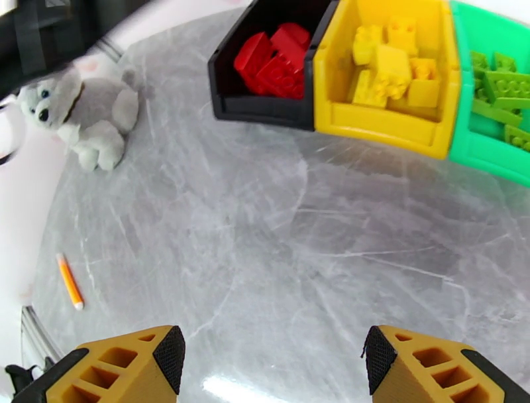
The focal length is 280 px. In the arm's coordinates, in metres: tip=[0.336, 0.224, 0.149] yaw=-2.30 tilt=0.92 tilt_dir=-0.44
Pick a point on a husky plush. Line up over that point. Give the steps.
Husky plush: at (91, 112)
Where the gripper would land: (335, 322)
Error right in the picture ≈ -0.302 m
Error up in the picture ≈ 0.263 m
Picture right, in the arm's axes = (cos(yaw), sin(yaw)) = (cos(-2.30), sin(-2.30)) = (-0.666, -0.746)
Picture up, in the arm's axes = (-sin(yaw), cos(yaw)) = (0.746, -0.666)
Move = error right × picture right + error up × picture up = -0.302 × (-0.666, -0.746) + 0.263 × (0.746, -0.666) = (0.397, 0.050) m
New position = tip + move = (0.336, 0.224) + (0.397, 0.050) = (0.733, 0.274) m
Distance to move = √(0.397² + 0.050²) = 0.400 m
Lined up before moving (within 0.02 m)? 0.400 ≥ 0.02, so no
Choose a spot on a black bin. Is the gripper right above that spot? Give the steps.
Black bin: at (234, 103)
Where the gripper would land: (335, 322)
Error right in the picture ≈ -0.077 m
Error up in the picture ≈ 0.214 m
Picture right, in the arm's axes = (cos(yaw), sin(yaw)) = (cos(-2.30), sin(-2.30)) = (-0.666, -0.746)
Picture up, in the arm's axes = (-sin(yaw), cos(yaw)) = (0.746, -0.666)
Move = error right × picture right + error up × picture up = -0.077 × (-0.666, -0.746) + 0.214 × (0.746, -0.666) = (0.211, -0.085) m
New position = tip + move = (0.336, 0.224) + (0.211, -0.085) = (0.547, 0.139) m
Distance to move = √(0.211² + (-0.085)²) = 0.227 m
Lined up (within 0.02 m)? 0.227 ≥ 0.02, so no
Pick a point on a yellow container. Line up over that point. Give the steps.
Yellow container: at (422, 130)
Where the gripper would land: (335, 322)
Error right in the picture ≈ 0.091 m
Error up in the picture ≈ 0.137 m
Picture right, in the arm's axes = (cos(yaw), sin(yaw)) = (cos(-2.30), sin(-2.30)) = (-0.666, -0.746)
Picture up, in the arm's axes = (-sin(yaw), cos(yaw)) = (0.746, -0.666)
Move = error right × picture right + error up × picture up = 0.091 × (-0.666, -0.746) + 0.137 × (0.746, -0.666) = (0.042, -0.159) m
New position = tip + move = (0.336, 0.224) + (0.042, -0.159) = (0.378, 0.065) m
Distance to move = √(0.042² + (-0.159)²) = 0.164 m
Lined up before moving (within 0.02 m)? 0.164 ≥ 0.02, so no
